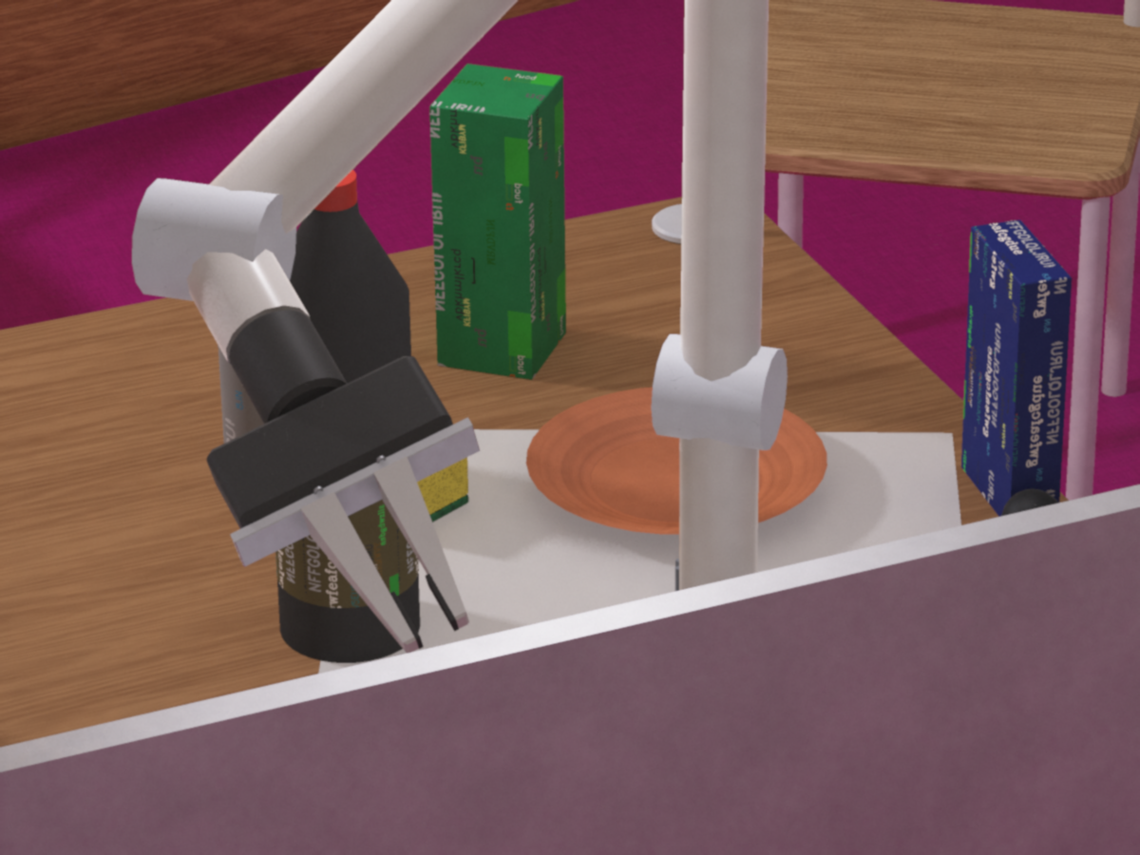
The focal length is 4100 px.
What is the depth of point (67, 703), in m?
2.490
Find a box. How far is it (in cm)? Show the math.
Location: (499, 220)
Endpoints: (496, 67), (499, 374)
Apparent size = √((499 − 496)² + (374 − 67)²) = 307 px
Physical size ≈ 21.3 cm
Depth = focal length × physical size / apparent size = 4100 × 21.3 / 307 = 284.5 cm
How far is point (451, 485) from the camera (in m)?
2.675
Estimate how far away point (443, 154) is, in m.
2.781
